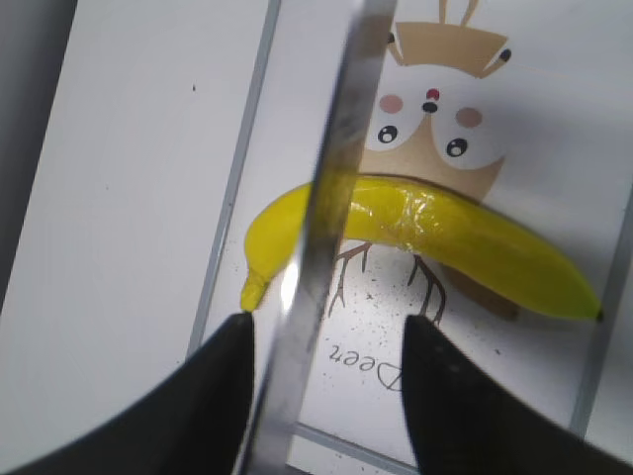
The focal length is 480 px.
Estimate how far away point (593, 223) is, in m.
0.247
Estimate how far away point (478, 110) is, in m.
0.263
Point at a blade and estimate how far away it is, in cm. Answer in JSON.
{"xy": [307, 281], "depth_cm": 28.8}
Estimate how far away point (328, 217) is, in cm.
25.8
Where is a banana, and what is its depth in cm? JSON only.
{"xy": [420, 218], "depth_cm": 23.9}
